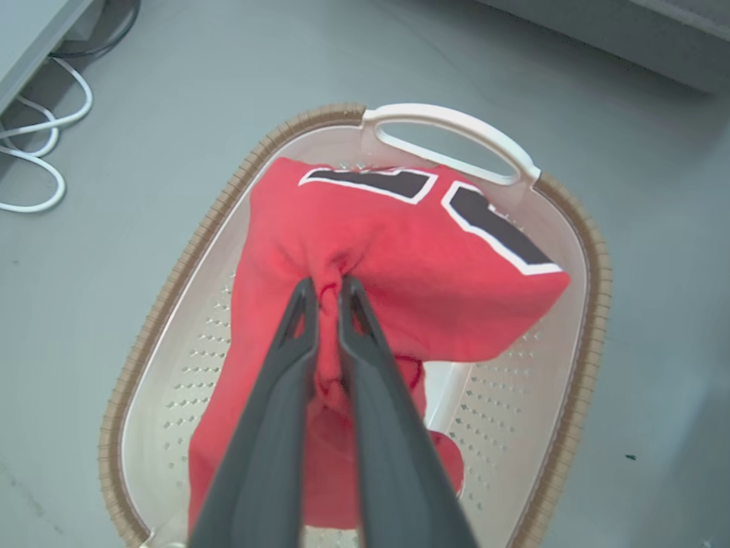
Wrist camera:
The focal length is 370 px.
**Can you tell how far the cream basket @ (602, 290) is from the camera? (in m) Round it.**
0.21

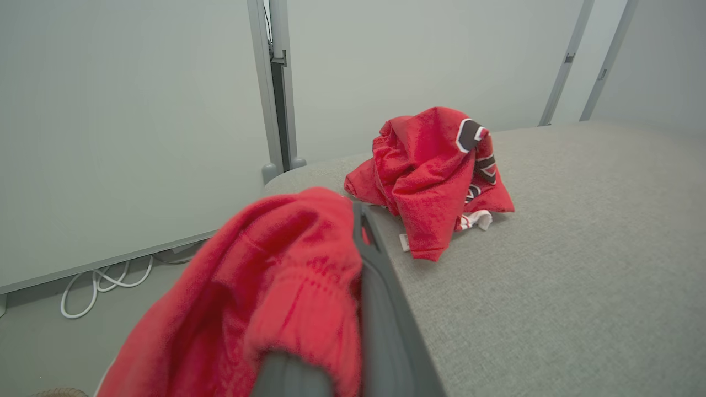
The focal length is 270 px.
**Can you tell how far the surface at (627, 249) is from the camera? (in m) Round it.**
0.25

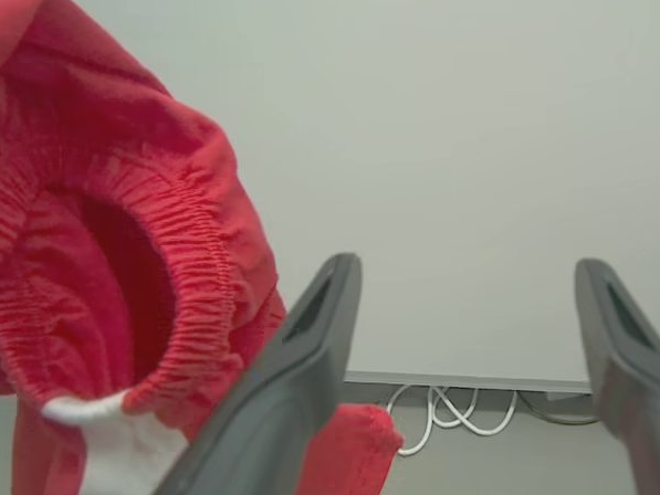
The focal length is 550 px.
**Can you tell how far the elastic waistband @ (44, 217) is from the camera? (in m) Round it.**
0.15

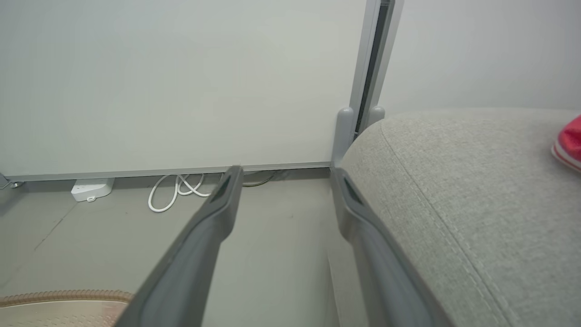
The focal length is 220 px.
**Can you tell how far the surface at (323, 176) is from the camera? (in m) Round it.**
0.71

